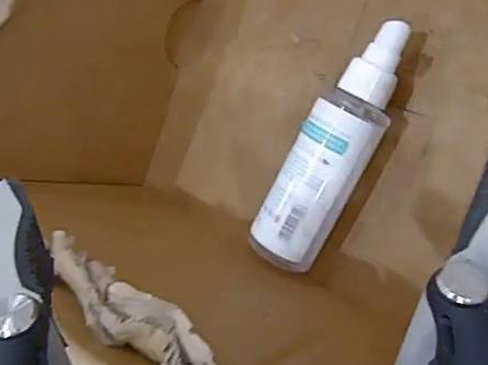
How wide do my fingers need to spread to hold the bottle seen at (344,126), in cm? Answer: 3.8 centimeters.
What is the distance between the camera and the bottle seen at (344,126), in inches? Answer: 10.3 inches.
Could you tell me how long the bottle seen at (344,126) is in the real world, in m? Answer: 0.141 meters.
